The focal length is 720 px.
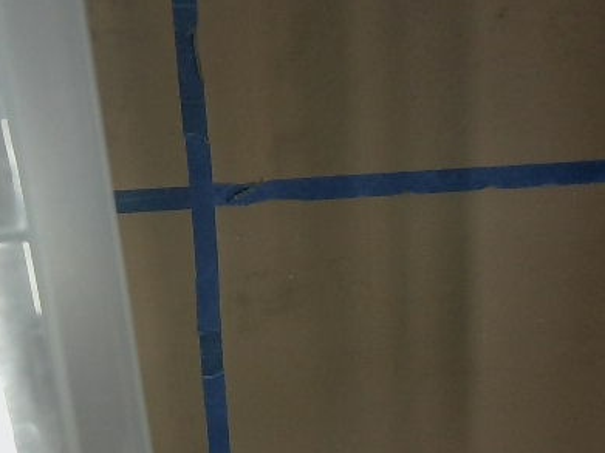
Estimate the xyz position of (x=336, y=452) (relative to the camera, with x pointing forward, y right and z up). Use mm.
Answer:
(341, 16, -107)

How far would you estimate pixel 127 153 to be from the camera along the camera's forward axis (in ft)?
0.961

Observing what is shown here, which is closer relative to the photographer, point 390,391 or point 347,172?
point 347,172

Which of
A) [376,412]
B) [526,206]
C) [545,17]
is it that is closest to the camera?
[545,17]

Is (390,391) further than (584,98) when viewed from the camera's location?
Yes

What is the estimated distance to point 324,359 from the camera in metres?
0.327

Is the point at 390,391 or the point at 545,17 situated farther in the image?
the point at 390,391

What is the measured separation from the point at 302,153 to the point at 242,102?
0.033 m

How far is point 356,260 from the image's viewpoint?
316mm

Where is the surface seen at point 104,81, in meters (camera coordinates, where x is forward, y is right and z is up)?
(0.284, -0.079, 0.058)

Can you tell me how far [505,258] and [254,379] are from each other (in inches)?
4.85

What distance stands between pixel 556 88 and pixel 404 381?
142mm

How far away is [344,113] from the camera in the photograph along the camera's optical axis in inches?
11.72

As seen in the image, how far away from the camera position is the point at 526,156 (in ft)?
1.019

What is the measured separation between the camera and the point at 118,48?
0.923ft

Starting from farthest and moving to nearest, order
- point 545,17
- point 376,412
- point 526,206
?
1. point 376,412
2. point 526,206
3. point 545,17

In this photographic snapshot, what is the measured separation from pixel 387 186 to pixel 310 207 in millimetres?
34

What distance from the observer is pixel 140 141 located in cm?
29.2

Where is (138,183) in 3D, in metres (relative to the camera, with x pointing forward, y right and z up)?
(0.296, -0.068, 0.018)

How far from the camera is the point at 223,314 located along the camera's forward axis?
0.316 meters

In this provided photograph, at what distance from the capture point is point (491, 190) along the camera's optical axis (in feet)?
1.028

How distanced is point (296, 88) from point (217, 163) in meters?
0.044
